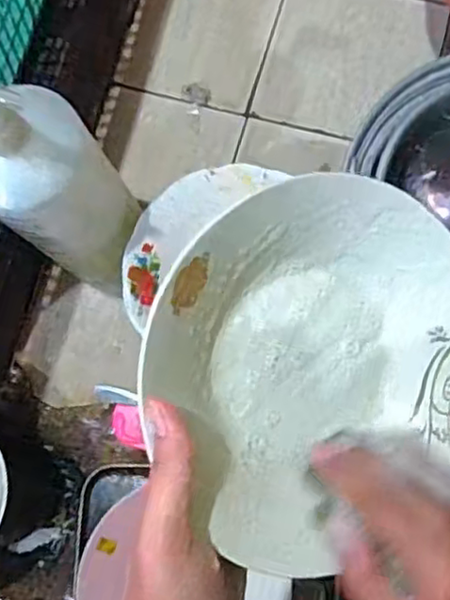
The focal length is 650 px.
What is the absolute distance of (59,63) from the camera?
68.3cm

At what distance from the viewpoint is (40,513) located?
2.334 feet

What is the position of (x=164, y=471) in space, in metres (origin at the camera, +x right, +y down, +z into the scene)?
(-0.026, 0.073, 0.279)

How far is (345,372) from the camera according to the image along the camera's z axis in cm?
36.2

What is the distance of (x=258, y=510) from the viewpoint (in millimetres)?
323

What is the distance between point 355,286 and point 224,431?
107mm

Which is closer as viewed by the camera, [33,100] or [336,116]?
[33,100]

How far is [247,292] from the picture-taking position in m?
0.339

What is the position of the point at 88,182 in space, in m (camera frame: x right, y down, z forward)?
(-0.123, -0.106, 0.595)

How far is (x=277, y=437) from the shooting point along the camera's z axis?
1.139 feet

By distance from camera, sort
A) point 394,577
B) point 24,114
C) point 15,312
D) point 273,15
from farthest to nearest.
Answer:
point 273,15 > point 15,312 > point 24,114 > point 394,577

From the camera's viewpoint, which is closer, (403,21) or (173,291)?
(173,291)

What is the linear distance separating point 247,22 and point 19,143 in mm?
408

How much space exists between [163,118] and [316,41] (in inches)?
8.02

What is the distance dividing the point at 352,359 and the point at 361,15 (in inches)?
22.06

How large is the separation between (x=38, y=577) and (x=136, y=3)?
0.662 metres

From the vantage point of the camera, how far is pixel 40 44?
26.20 inches

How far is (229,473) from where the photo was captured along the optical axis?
0.326m

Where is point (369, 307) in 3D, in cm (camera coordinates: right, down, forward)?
(8.1, 0.4, 36.3)

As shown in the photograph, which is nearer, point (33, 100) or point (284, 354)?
point (284, 354)

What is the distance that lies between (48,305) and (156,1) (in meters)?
0.388

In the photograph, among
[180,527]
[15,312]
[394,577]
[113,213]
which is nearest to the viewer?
[180,527]

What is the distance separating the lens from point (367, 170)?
0.489 meters
